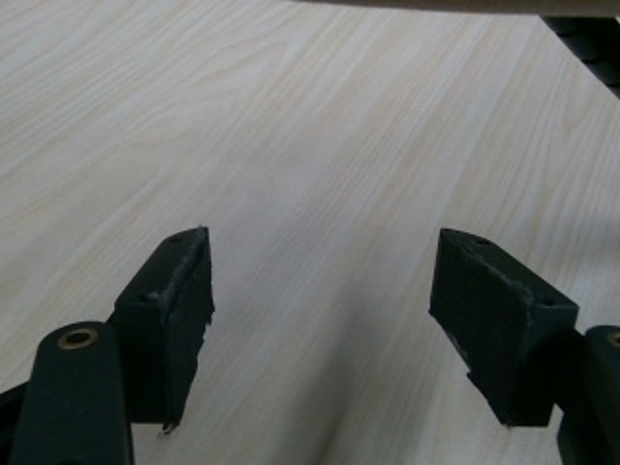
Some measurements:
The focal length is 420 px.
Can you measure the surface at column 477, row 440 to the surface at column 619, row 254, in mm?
108 millimeters
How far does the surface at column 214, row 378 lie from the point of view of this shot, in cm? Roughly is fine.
14 centimeters
